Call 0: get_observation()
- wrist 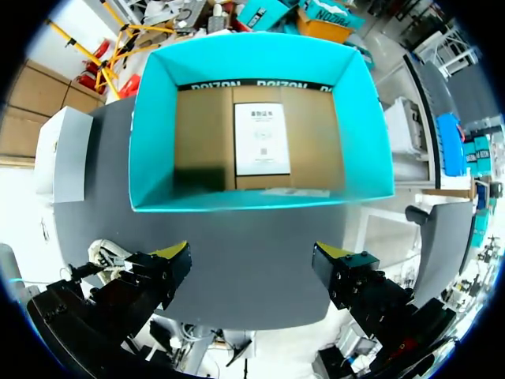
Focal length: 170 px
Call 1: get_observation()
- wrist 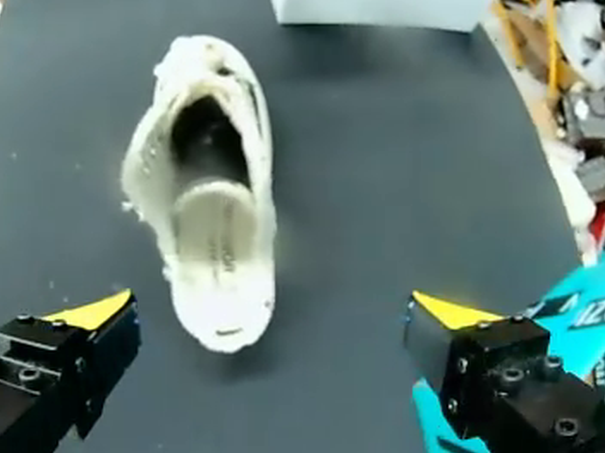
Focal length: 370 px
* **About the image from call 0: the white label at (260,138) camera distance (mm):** 347
